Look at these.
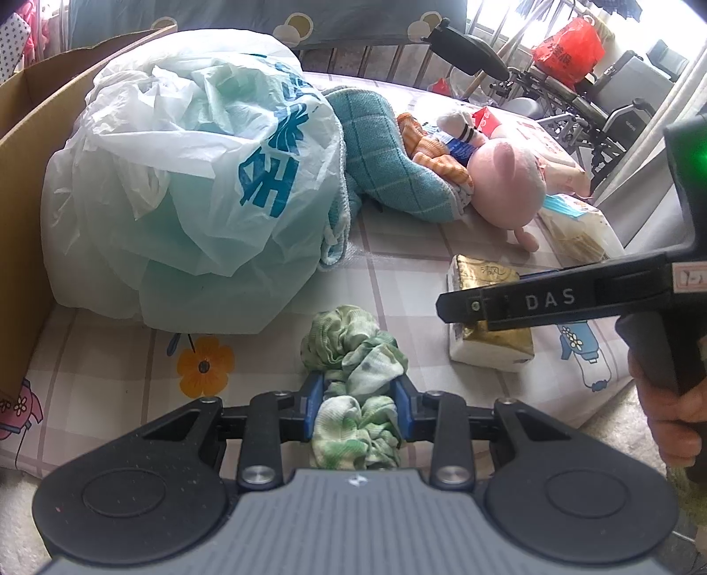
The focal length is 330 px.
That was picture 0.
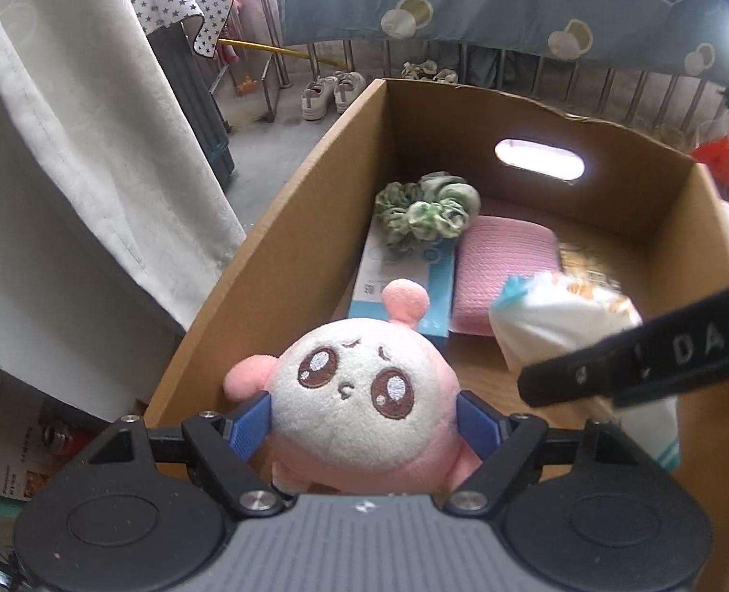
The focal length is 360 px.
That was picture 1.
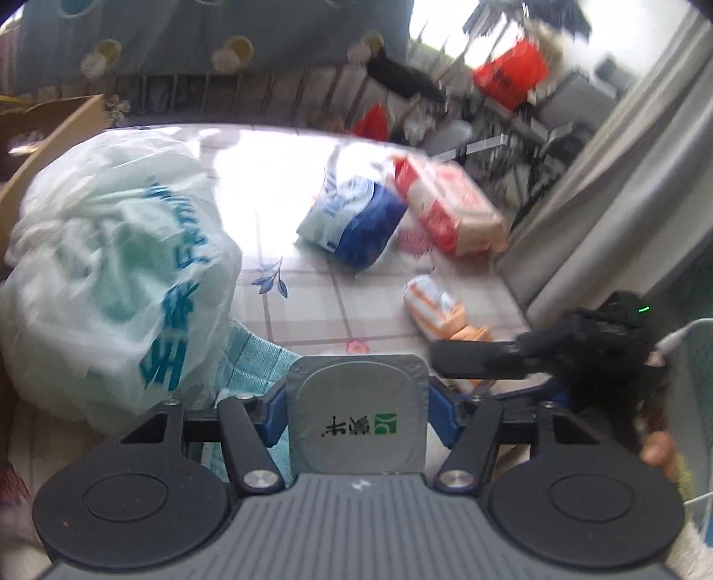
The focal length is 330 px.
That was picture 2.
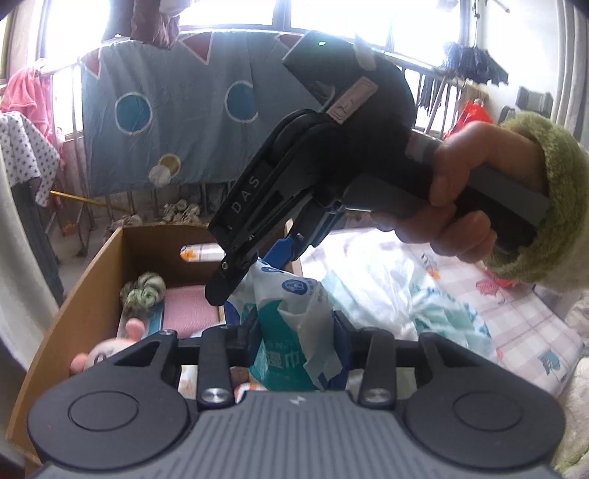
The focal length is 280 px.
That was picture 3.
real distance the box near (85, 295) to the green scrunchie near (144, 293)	9.0 cm.
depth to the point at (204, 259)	46.0 cm.
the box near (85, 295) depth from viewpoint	28.0 cm.
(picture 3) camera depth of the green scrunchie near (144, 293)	34.6 cm.
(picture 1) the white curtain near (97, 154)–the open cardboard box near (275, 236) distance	43.4 cm.
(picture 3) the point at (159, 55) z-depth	97.9 cm.
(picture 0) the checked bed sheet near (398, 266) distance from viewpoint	23.7 cm.
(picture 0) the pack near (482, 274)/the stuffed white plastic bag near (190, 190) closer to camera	The stuffed white plastic bag.
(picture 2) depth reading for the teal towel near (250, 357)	24.3 cm.
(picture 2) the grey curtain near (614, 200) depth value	75.1 cm.
